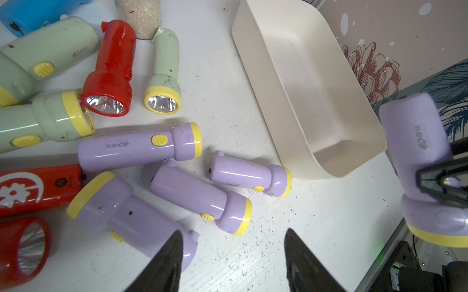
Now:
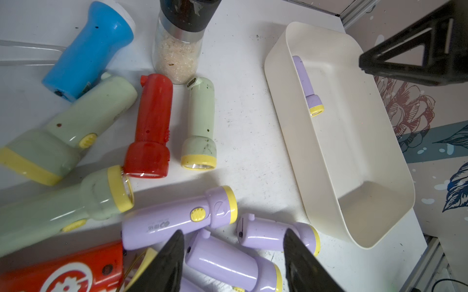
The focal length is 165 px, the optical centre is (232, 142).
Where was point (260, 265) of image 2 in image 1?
[229, 196]
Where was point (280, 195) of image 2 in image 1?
[253, 145]
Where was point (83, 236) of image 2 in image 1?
[40, 164]
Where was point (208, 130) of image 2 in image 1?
[170, 70]
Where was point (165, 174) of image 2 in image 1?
[127, 107]
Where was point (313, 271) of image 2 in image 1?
on the gripper
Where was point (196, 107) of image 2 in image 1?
[158, 52]
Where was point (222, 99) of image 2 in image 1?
[190, 57]
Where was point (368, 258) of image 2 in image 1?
[351, 210]
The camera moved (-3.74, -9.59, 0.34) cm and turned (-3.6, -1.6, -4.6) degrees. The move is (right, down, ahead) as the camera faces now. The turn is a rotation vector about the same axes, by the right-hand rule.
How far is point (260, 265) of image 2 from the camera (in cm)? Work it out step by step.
Match in image 1: (229, 196)
Lens distortion: small, but non-square pixels can throw off triangulation
Depth: about 20.7 cm
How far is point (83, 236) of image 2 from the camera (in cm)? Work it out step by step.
Match in image 1: (40, 164)
Lens distortion: small, but non-square pixels can throw off triangulation
Depth: about 16.8 cm
